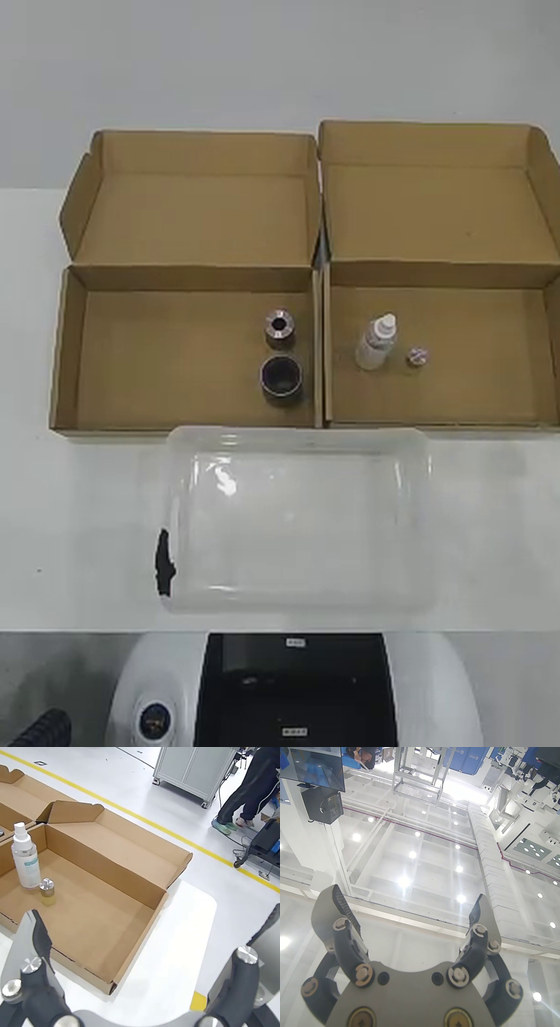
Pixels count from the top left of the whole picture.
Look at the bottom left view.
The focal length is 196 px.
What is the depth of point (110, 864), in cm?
43.2
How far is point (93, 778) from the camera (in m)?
2.169
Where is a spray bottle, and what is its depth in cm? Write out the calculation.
Position in the image: (24, 856)
Opposite edges: (13, 858), (37, 852)
Span in pixels = √((37 - 13)² + (858 - 852)²) = 25 px
True span ≈ 4.1 cm
Depth = focal length · true span / span in pixels = 196 · 4.1 / 25 = 32.1 cm
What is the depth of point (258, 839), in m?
1.792
